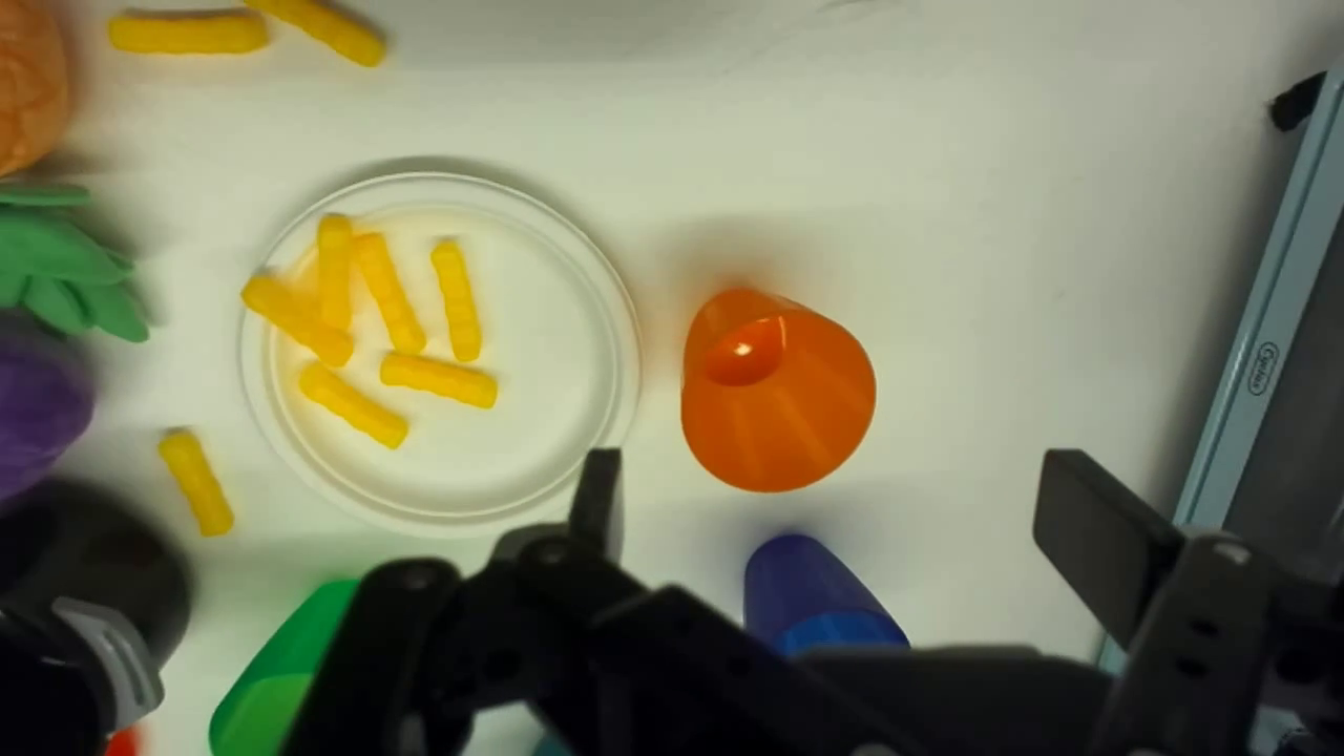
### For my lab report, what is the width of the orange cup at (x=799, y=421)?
7.9 centimeters

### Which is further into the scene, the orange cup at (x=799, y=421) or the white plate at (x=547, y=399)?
the white plate

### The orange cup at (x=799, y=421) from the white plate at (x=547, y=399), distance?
12.9 centimeters

